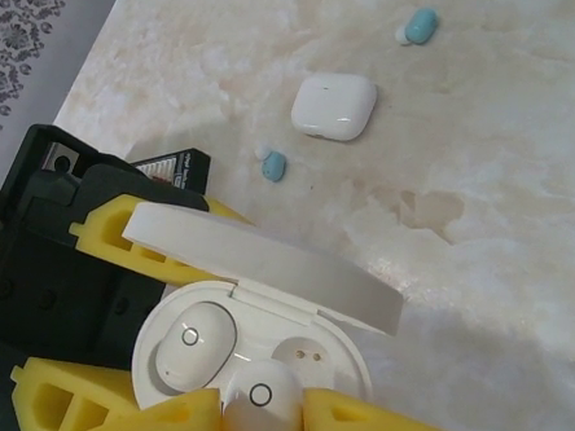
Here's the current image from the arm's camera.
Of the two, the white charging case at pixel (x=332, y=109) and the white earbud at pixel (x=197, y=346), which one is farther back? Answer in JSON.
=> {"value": "white charging case"}
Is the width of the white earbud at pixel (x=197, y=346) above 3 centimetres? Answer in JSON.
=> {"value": false}
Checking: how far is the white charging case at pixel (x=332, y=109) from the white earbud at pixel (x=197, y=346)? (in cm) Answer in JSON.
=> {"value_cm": 25.1}
